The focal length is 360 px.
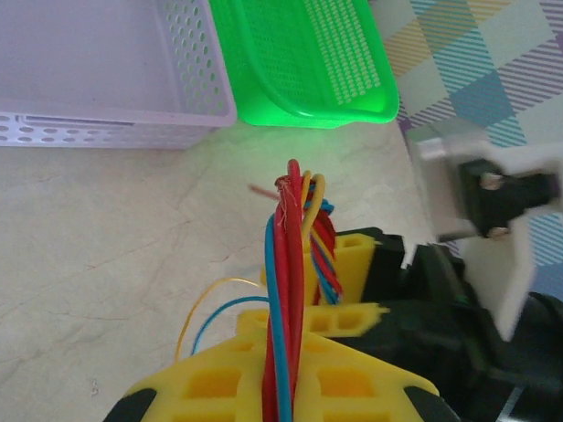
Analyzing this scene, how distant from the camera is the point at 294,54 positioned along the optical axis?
0.538 metres

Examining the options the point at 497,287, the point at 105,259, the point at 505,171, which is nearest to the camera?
the point at 505,171

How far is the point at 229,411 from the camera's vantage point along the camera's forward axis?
58mm

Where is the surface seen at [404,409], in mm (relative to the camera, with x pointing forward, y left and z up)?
(57, -20, -32)

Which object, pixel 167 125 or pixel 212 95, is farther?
pixel 212 95

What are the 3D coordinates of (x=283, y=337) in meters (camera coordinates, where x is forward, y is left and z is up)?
(0.064, 0.000, -0.023)

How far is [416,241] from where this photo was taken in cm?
60.5

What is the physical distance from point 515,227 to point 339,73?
477 mm

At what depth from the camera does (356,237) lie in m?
0.197

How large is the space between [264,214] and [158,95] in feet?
0.561

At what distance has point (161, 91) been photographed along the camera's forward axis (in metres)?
0.375

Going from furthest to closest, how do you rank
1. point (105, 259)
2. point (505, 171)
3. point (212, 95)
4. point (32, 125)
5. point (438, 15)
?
1. point (438, 15)
2. point (212, 95)
3. point (105, 259)
4. point (32, 125)
5. point (505, 171)

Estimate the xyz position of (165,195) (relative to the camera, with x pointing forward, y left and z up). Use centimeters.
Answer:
(34.6, 11.2, 1.5)

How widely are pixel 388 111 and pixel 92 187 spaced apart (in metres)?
0.367

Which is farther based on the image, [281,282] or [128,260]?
[128,260]

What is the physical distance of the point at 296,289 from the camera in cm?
7.0

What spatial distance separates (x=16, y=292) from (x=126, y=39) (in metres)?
0.265

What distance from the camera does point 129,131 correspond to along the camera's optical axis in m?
0.295

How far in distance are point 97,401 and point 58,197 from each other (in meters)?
0.161

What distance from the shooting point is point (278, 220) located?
82 mm

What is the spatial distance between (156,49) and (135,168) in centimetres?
14.5

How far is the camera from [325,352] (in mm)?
77

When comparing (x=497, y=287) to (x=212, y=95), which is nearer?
(x=497, y=287)
